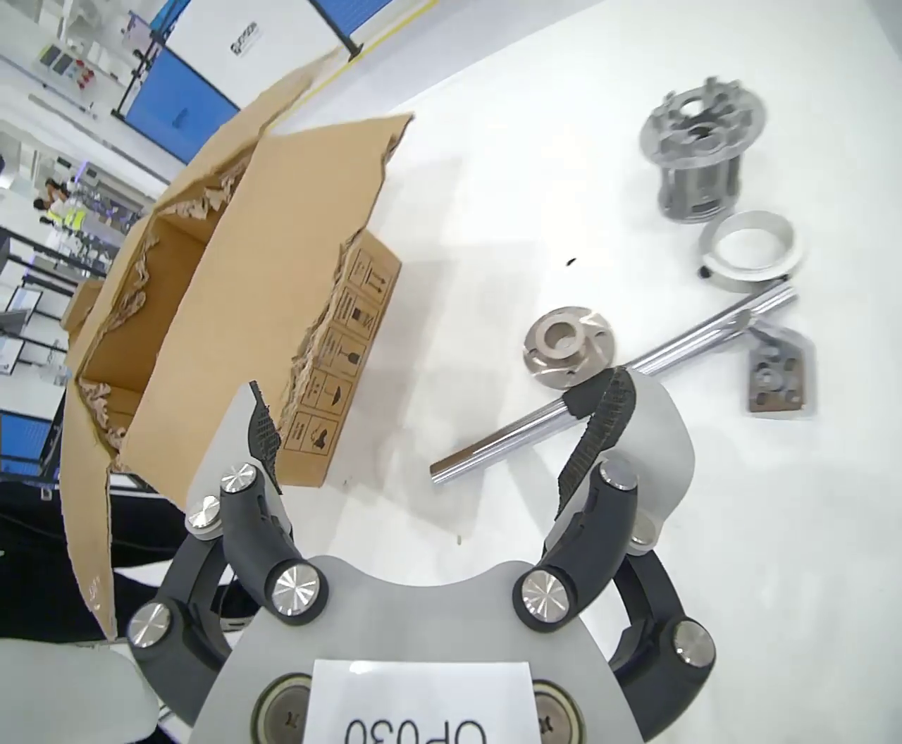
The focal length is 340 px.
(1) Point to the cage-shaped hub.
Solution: [701, 151]
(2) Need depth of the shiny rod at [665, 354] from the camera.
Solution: about 18.2 cm
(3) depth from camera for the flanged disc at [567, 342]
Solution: about 21.3 cm
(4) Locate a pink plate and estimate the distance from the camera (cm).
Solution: pink plate not visible
